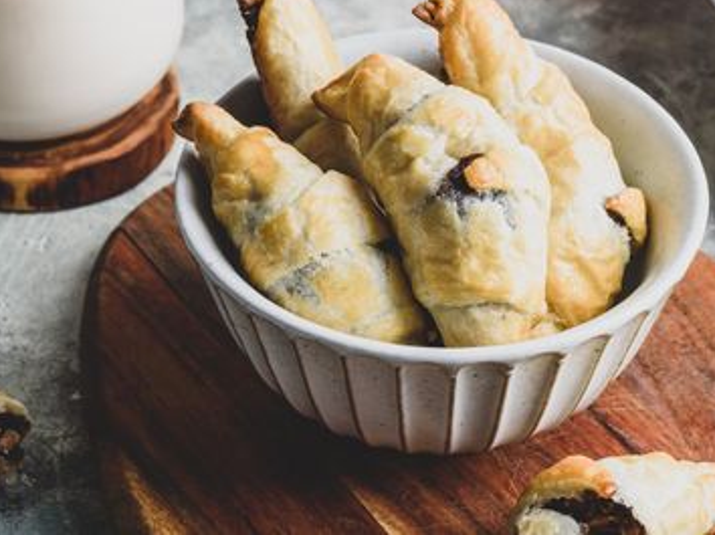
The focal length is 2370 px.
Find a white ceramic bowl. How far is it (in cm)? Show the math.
Location: (471, 374)
Endpoints: (253, 366), (705, 217)
Size in pixels = sqrt((705 - 253)**2 + (366 - 217)**2) = 476 px
Real size ~ 13.5 cm
Depth = focal length * real size / size in pixels = 2370 * 13.5 / 476 = 67.2 cm
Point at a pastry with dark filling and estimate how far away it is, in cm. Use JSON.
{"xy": [556, 142], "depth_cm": 68.5}
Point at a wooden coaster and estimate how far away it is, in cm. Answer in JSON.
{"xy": [41, 160], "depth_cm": 83.4}
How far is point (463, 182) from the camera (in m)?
0.649
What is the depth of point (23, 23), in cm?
78.8
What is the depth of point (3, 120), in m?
0.812
